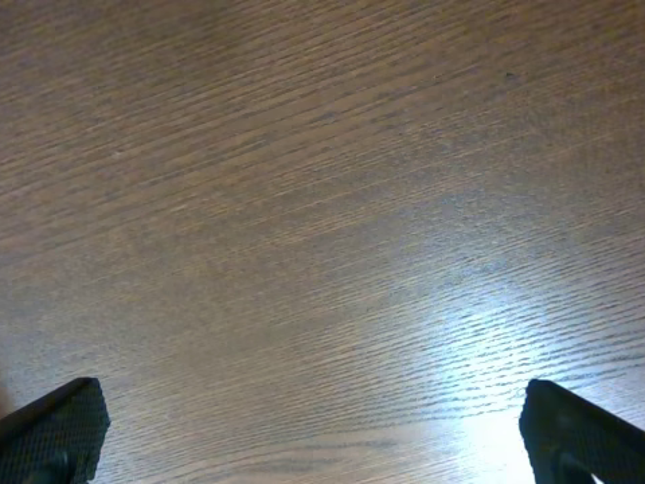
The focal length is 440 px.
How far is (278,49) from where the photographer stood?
0.189 m

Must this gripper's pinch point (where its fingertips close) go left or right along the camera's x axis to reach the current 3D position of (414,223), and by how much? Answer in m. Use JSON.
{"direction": "right", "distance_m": 0.048}

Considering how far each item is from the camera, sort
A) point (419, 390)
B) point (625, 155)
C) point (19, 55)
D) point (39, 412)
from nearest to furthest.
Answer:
point (39, 412) → point (19, 55) → point (625, 155) → point (419, 390)

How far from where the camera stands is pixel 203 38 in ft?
0.612

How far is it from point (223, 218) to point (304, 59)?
0.082 m

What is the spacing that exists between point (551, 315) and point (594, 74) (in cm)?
11.9

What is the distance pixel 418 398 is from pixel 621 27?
0.203m

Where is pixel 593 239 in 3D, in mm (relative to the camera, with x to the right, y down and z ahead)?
(135, -1, 220)

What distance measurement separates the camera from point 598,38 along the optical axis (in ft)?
0.635

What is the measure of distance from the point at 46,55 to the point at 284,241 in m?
0.134

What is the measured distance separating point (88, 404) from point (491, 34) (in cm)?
20.2

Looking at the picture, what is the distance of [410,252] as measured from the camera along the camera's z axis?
21.8 centimetres

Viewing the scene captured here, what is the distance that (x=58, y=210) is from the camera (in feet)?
0.673

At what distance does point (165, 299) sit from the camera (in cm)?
22.0

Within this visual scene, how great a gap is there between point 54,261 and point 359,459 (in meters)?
0.198

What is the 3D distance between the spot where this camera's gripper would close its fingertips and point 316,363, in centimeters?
14.3

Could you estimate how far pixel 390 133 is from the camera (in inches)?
7.93

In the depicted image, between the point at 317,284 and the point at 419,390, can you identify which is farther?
the point at 419,390

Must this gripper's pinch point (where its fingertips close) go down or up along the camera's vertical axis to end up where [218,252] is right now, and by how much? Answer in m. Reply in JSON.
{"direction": "up", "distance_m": 0.030}

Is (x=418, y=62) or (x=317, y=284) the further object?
(x=317, y=284)

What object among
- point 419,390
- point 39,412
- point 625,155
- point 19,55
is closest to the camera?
point 39,412

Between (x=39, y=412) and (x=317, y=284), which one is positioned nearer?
(x=39, y=412)

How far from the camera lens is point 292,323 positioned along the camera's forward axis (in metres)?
0.227

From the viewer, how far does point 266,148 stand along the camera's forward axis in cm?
20.1

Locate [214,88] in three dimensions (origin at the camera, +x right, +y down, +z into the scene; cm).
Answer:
(-4.8, -6.9, 19.3)

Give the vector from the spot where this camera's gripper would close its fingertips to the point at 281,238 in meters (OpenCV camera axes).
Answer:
(-0.017, -0.036, 0.119)

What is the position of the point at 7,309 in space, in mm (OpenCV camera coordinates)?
(-163, 35, 219)
